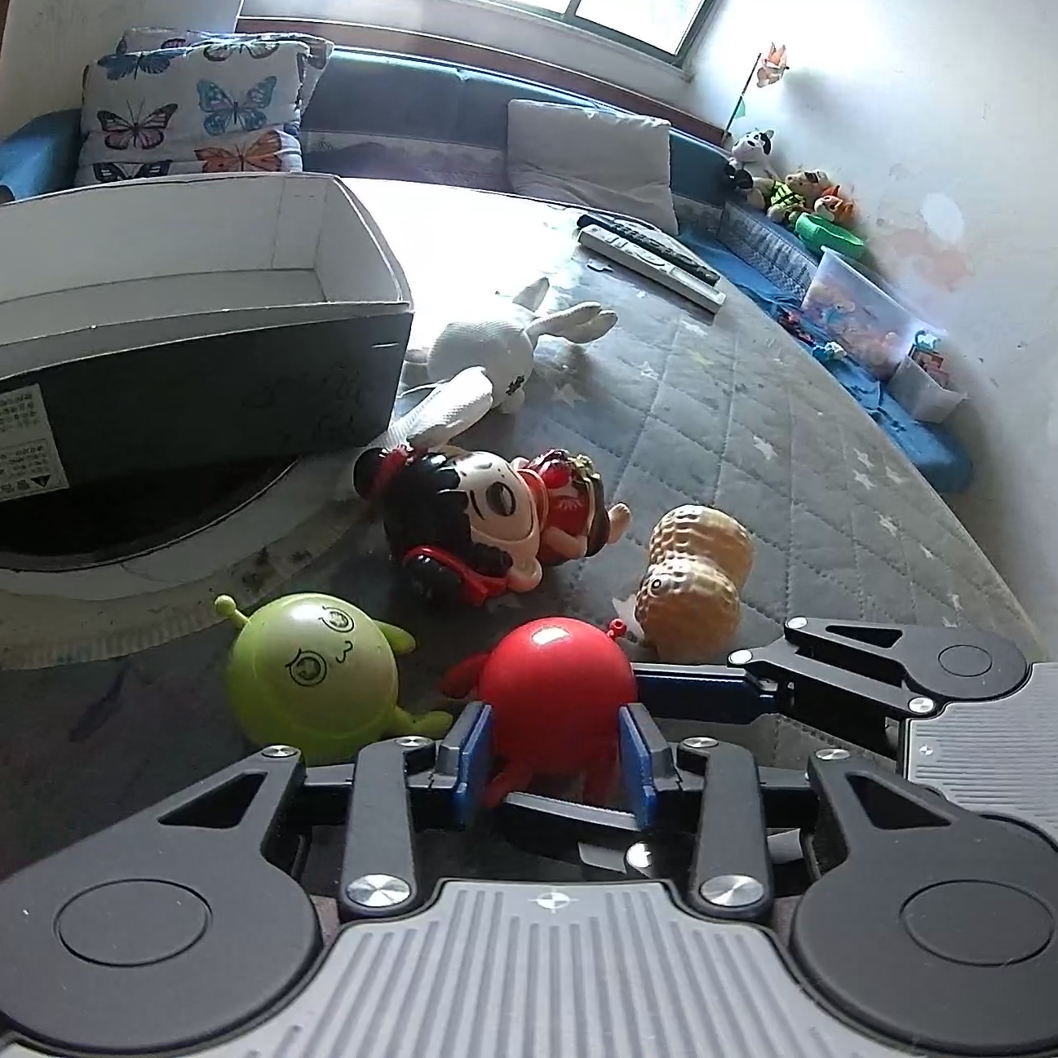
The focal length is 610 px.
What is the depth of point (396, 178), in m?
1.508
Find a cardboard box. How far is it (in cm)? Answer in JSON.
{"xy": [191, 319], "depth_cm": 16.7}
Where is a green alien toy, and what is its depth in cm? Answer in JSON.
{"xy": [313, 669], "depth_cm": 14.2}
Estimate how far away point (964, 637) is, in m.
0.168
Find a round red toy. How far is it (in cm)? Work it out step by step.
Position in the image: (558, 680)
Edge pixels: (536, 620), (542, 775)
Span in the image = √((542 − 536)² + (775 − 620)²) = 155 px
Real span ≈ 4.5 cm
Depth = focal length × real span / span in the image = 610 × 4.5 / 155 = 17.7 cm
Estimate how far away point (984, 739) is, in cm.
12.7
